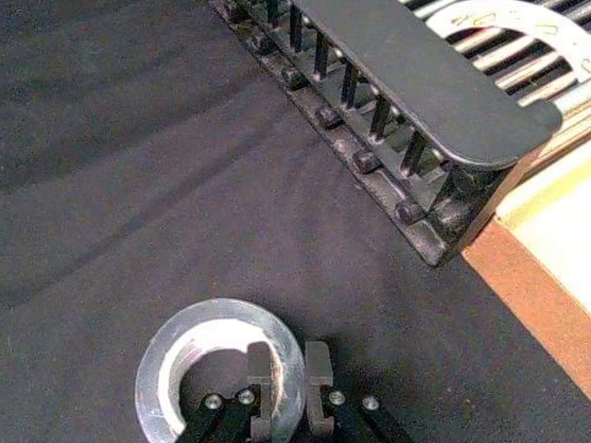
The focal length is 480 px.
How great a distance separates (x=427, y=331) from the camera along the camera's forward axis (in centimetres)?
19.9

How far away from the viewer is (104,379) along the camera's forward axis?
189mm

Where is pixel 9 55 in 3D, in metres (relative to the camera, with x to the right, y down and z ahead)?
(-0.173, -0.100, 0.278)

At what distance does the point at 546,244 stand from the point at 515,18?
13.0 centimetres

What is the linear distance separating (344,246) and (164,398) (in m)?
0.097

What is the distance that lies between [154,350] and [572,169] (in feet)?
0.571

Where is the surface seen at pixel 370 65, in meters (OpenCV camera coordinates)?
(0.023, -0.049, 0.151)

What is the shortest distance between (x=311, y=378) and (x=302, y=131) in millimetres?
131

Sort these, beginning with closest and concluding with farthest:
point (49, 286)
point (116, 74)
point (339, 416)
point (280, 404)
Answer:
point (339, 416), point (280, 404), point (49, 286), point (116, 74)

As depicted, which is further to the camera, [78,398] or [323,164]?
[323,164]

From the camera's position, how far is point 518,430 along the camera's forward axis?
0.594 feet

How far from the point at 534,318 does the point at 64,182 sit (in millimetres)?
220

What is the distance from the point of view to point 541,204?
219 millimetres

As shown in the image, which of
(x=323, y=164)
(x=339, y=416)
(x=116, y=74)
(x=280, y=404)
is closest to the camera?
(x=339, y=416)

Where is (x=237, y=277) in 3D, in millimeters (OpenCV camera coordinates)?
(-25, 24, 210)

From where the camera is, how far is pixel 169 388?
177 millimetres

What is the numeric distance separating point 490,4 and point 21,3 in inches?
11.40

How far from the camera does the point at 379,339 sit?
0.197m

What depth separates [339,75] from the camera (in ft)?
0.790

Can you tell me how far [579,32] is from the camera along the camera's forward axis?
0.251 metres

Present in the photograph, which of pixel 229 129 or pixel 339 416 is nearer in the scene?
pixel 339 416

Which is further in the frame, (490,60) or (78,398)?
(490,60)

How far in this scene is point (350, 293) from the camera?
0.206 m
